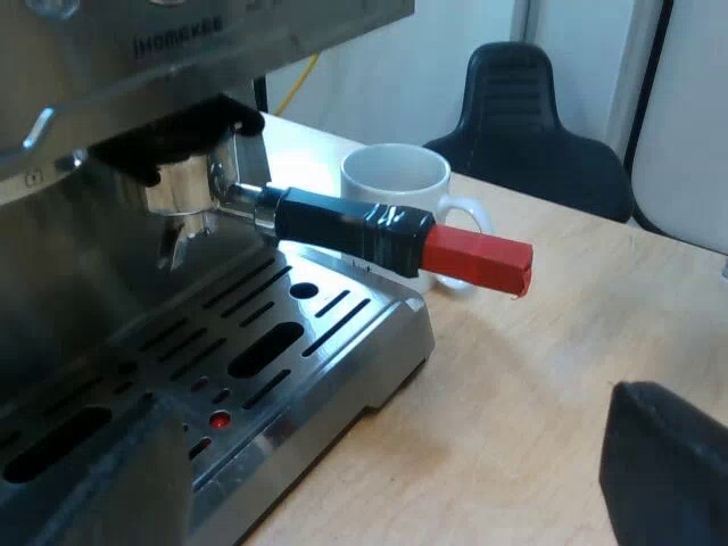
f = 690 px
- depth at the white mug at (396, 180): 0.544 m
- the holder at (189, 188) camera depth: 0.313 m
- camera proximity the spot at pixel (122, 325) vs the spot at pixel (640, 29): the spot at pixel (122, 325)
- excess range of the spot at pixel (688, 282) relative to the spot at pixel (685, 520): 0.467 m
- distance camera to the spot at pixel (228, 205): 0.329 m
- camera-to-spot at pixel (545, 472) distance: 0.400 m
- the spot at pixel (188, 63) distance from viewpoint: 0.235 m
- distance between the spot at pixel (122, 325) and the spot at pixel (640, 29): 1.139 m
